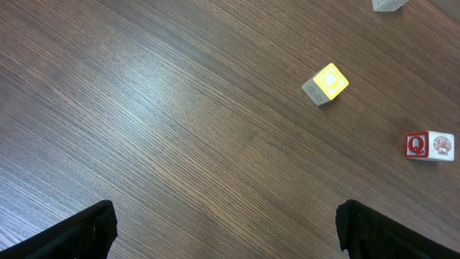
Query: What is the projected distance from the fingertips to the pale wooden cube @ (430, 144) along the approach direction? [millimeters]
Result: 146 mm.
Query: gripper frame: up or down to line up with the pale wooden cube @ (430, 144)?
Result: Down.
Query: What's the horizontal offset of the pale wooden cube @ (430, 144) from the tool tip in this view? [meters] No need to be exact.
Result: 0.22 m to the right.
